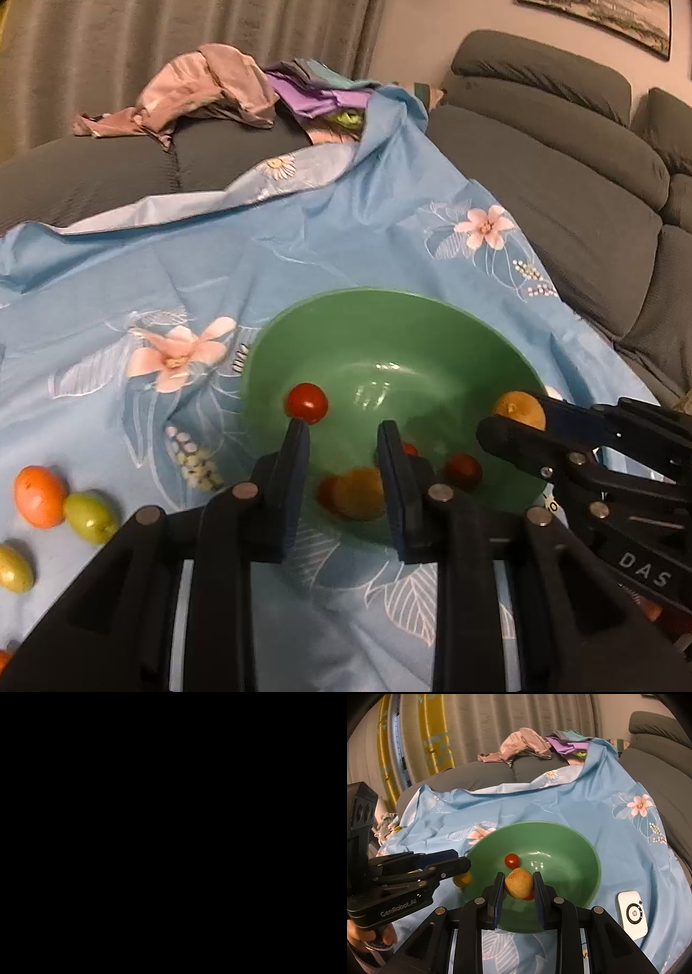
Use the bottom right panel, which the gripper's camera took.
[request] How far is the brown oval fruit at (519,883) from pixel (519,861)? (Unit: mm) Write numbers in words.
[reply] one hundred sixty-five millimetres
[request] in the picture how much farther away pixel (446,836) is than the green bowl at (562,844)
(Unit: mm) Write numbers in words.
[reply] one hundred seven millimetres
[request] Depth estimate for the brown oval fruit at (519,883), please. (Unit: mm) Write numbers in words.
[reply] one hundred four millimetres
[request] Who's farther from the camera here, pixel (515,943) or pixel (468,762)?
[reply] pixel (468,762)
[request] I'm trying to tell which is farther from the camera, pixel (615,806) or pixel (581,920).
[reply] pixel (615,806)
